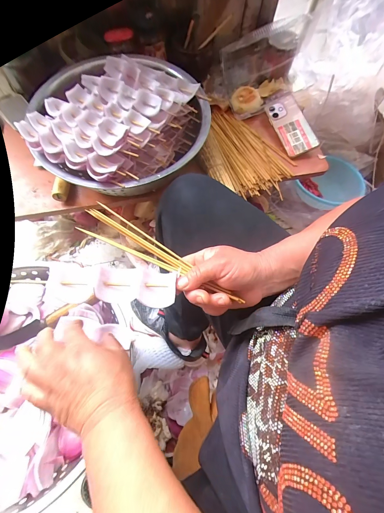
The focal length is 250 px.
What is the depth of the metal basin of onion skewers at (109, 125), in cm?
51.8
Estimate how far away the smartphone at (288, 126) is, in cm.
63.1
